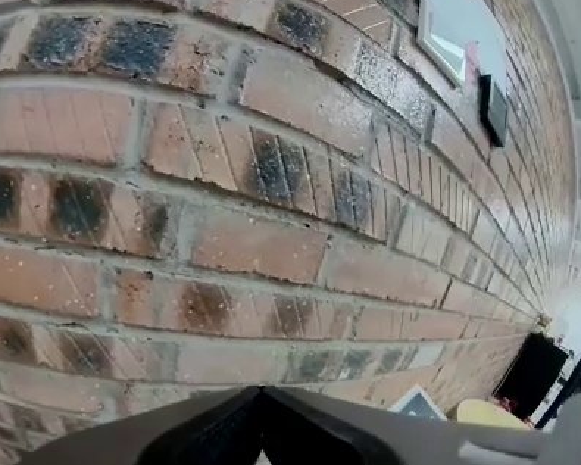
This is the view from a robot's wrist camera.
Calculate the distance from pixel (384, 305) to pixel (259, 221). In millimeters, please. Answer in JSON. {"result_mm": 189}
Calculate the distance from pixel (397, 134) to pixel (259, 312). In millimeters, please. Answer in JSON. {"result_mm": 216}
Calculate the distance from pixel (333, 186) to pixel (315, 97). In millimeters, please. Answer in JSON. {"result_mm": 72}
